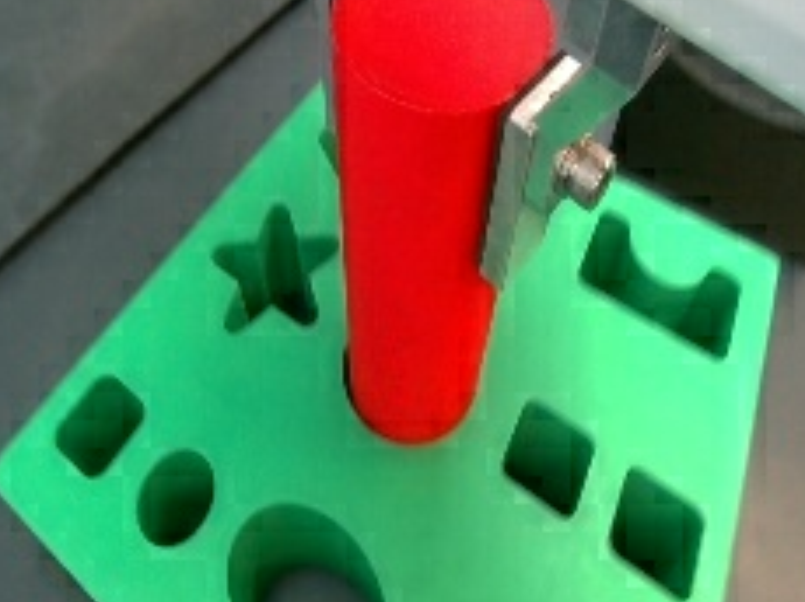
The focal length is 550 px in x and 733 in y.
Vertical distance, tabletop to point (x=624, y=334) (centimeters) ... 4.9
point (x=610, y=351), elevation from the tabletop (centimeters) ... 4.9
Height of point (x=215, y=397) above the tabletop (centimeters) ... 4.9
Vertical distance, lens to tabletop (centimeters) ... 23.1
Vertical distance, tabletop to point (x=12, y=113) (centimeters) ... 4.0
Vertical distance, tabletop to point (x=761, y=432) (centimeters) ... 0.0
